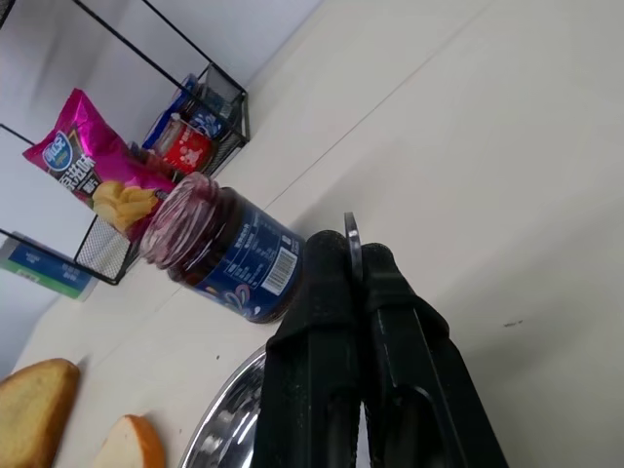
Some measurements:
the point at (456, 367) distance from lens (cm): 6.3
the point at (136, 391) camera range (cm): 31.5
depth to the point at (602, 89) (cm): 15.9
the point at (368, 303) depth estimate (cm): 7.2
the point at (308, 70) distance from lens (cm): 43.9
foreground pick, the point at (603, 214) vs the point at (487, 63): point at (603, 214)
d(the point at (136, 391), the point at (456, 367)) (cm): 32.0
